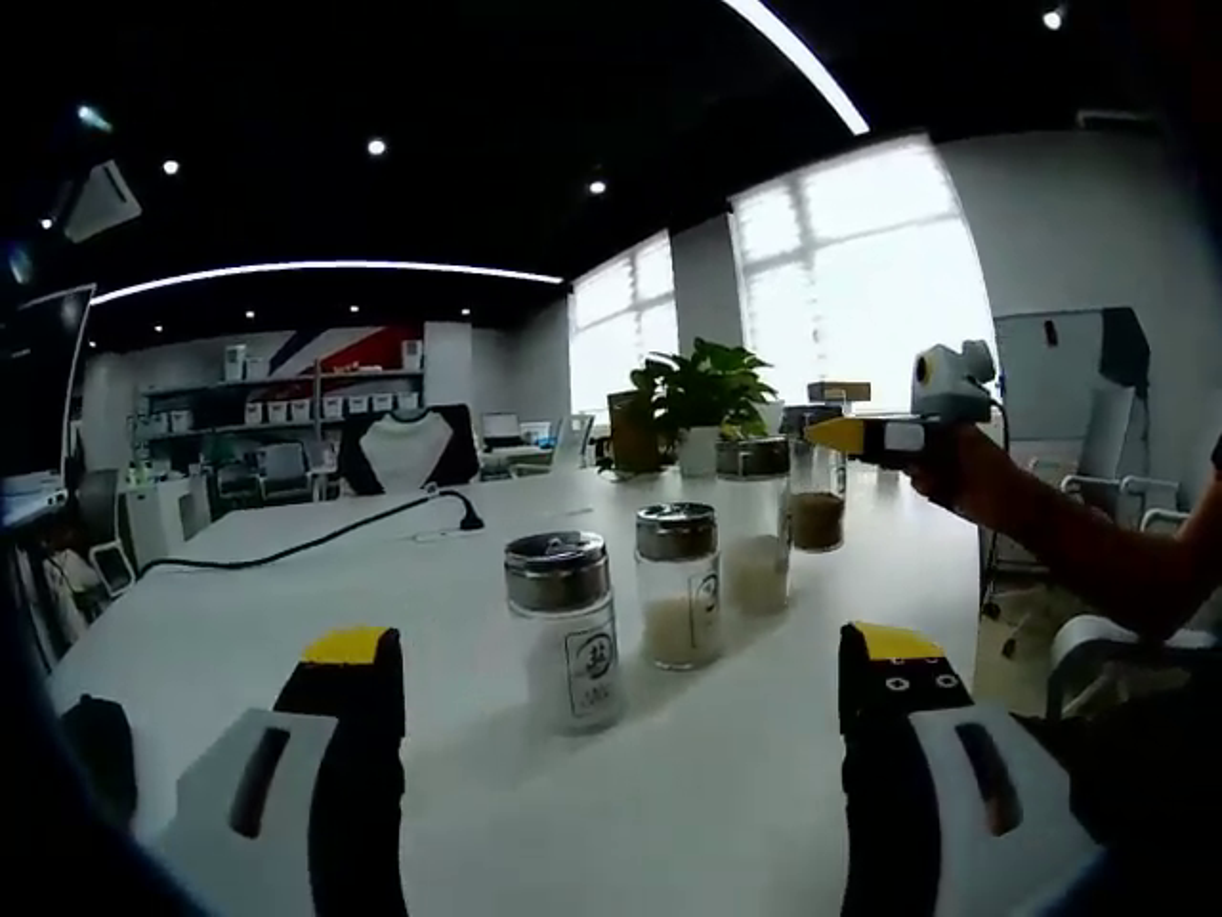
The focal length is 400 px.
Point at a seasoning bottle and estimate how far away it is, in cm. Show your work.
Pixel: (676, 533)
Opposite edges: (638, 588), (718, 584)
Span in the image = sqrt((718 - 638)^2 + (588 - 584)^2) = 80 px
Actual span ≈ 4.3 cm
Distance from the camera = focal length * actual span / span in the image = 400 * 4.3 / 80 = 21.5 cm
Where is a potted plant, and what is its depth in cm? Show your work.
Pixel: (707, 392)
Opposite edges: (656, 427), (757, 374)
Span in the image = sqrt((757 - 656)^2 + (427 - 374)^2) = 114 px
Actual span ≈ 30.3 cm
Distance from the camera = focal length * actual span / span in the image = 400 * 30.3 / 114 = 106.3 cm
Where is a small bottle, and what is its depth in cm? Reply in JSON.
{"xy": [753, 467], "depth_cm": 25.2}
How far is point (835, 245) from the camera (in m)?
2.053
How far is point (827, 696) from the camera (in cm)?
15.3
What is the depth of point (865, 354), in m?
2.031
